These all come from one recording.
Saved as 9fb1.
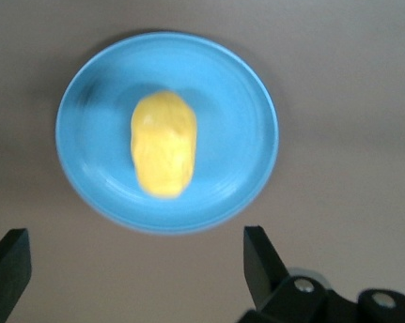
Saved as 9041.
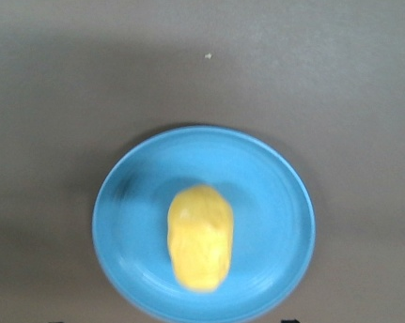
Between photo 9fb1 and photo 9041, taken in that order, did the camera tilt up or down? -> up
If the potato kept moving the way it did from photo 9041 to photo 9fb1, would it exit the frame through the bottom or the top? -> the top
